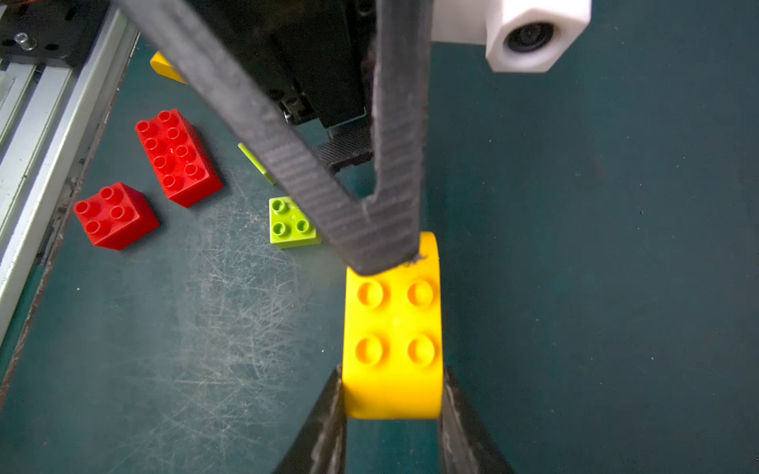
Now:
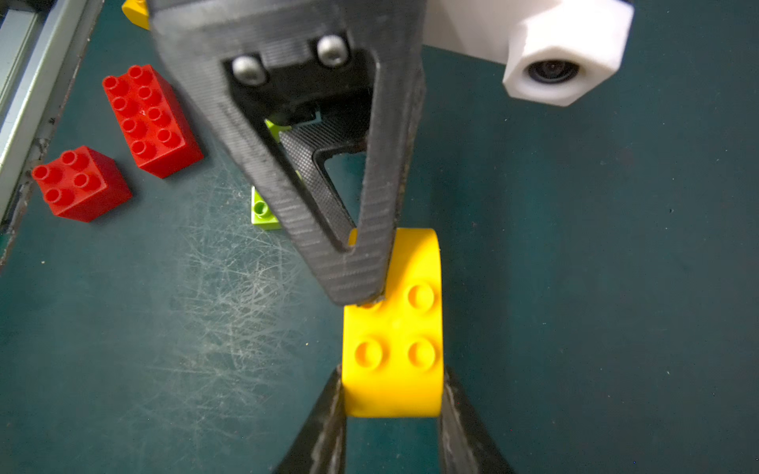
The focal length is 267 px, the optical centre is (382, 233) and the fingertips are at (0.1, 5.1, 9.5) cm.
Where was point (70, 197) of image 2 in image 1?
[107, 228]
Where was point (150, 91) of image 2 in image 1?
[177, 132]
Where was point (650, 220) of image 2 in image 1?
[624, 222]
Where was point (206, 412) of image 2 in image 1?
[232, 421]
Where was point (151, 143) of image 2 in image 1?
[179, 177]
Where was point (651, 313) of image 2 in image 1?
[632, 306]
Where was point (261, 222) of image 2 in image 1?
[278, 242]
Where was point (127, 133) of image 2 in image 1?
[158, 169]
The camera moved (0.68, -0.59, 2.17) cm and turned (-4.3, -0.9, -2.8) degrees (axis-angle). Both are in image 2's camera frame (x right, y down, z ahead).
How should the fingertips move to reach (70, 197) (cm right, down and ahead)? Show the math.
In image 1: (107, 228)
Lens distortion: small
Corrected for the turn = (107, 228) rotated by (4.3, 0.9, 2.8) degrees = (115, 195)
Parallax in x = 115 − 70 = 45 px
Pixels from centre = 115 − 382 = -267 px
Depth = (focal length × move right − pixels from centre × move ahead) ÷ parallax = (267 × 0.68 − (-267) × 2.17) ÷ 45 = (181.56 − (-579.39)) ÷ 45 = 760.95 ÷ 45 = 16.9 cm
Right of the camera ≈ -19.8 cm
Down from the camera ≈ -2.1 cm
Offset = (right, down, depth) − fingertips = (-19.8, -2.1, 16.9) − (0.1, 5.1, 9.5) = (-19.9, -7.2, 7.4) cm
If I closed now, would that point be between the fingertips? no
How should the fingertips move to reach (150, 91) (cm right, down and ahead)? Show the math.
In image 1: (177, 132)
Lens distortion: small
Corrected for the turn = (177, 132) rotated by (4.3, 0.9, 2.8) degrees = (183, 100)
Parallax in x = 183 − 150 = 33 px
Pixels from centre = 183 − 382 = -199 px
Depth = (focal length × move right − pixels from centre × move ahead) ÷ parallax = (267 × 0.68 − (-199) × 2.17) ÷ 33 = (181.56 − (-431.83)) ÷ 33 = 613.39 ÷ 33 = 18.6 cm
Right of the camera ≈ -16.3 cm
Down from the camera ≈ -9.3 cm
Offset = (right, down, depth) − fingertips = (-16.3, -9.3, 18.6) − (0.1, 5.1, 9.5) = (-16.4, -14.4, 9.1) cm
If I closed now, would that point be between the fingertips? no
